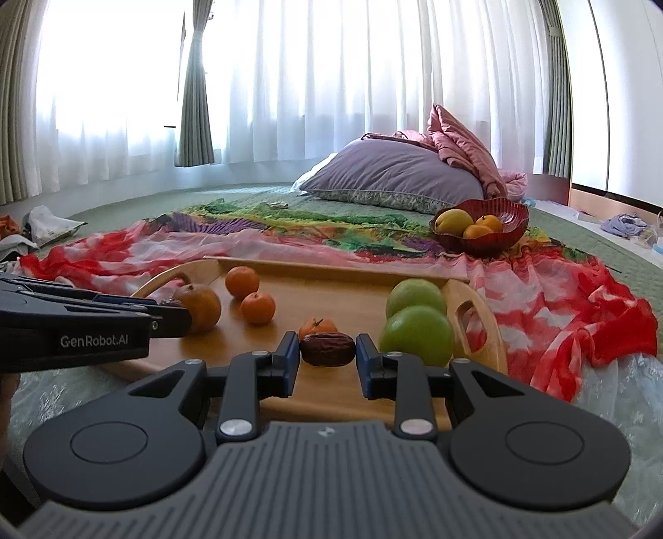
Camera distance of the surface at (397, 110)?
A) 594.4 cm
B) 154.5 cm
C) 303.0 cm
B
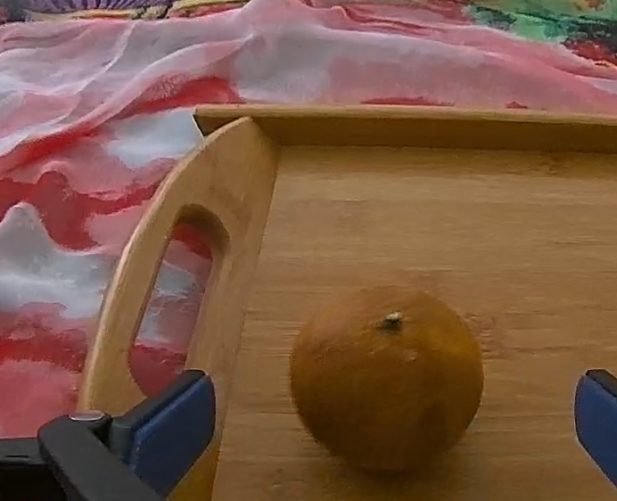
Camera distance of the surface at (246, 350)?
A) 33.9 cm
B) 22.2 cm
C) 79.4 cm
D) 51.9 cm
B
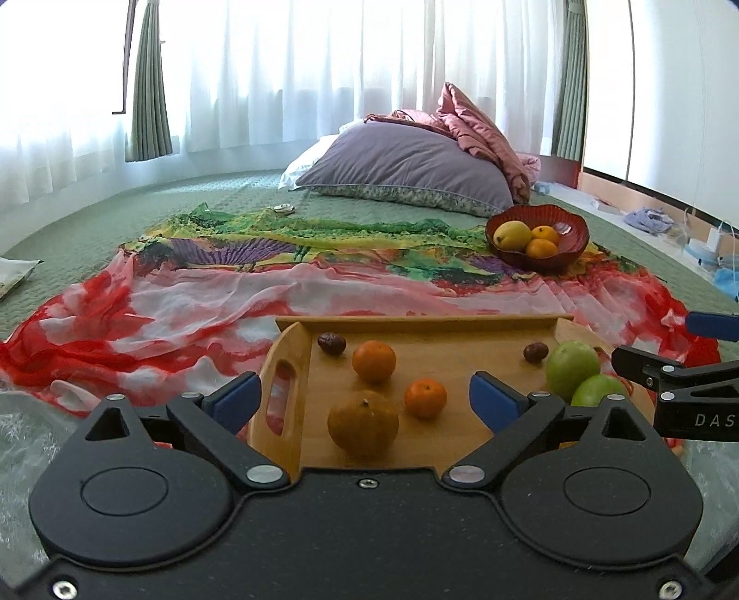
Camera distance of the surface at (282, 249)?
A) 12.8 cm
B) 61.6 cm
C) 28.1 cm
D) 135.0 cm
B
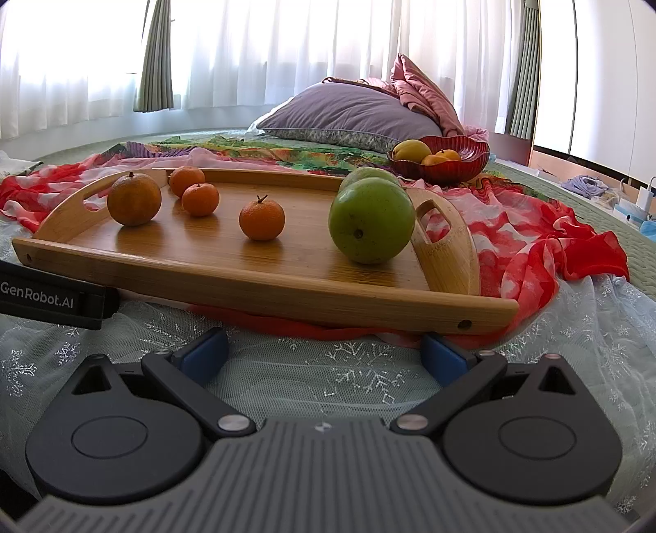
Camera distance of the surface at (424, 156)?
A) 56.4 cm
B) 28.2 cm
A
